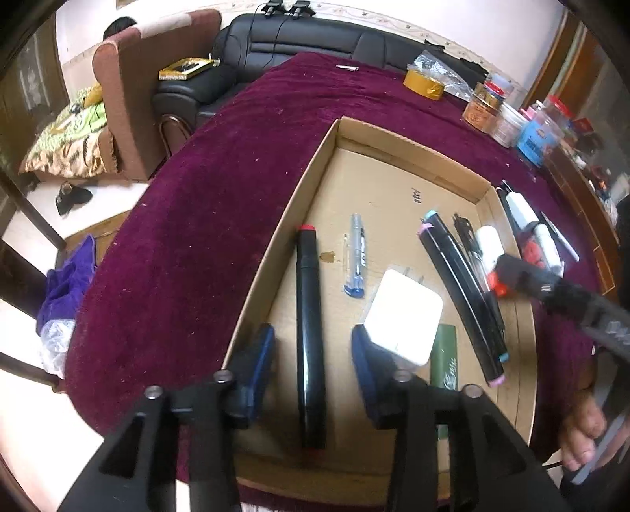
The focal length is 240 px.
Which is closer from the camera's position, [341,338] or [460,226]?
[341,338]

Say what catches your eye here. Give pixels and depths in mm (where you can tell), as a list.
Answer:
- clear blue pen (357, 256)
- white charger (404, 317): 128 mm
- black red-capped marker (309, 315): 136 mm
- green case (444, 362): 129 mm
- shallow cardboard tray (410, 156): 236 mm

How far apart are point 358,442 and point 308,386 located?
0.050 m

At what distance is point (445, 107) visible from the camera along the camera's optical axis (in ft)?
1.477

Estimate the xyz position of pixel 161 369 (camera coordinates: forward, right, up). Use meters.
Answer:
(0.116, -0.092, -0.064)

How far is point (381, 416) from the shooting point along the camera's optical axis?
0.213 ft

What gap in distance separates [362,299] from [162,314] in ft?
0.438

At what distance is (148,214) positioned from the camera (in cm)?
16.4

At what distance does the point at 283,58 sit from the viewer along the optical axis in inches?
39.92

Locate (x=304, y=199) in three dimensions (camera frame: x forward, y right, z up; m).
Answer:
(0.173, -0.006, 0.048)

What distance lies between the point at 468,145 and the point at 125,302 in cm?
54.9

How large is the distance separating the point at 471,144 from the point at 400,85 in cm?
26.3

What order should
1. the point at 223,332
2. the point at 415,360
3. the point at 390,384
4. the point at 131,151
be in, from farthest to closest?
the point at 131,151 > the point at 223,332 > the point at 415,360 > the point at 390,384

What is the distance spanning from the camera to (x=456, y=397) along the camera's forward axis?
0.066 meters

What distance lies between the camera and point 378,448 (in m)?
0.111

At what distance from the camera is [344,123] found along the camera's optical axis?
0.226 meters

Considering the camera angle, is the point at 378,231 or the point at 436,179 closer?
the point at 378,231

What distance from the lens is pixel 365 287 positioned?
163 mm
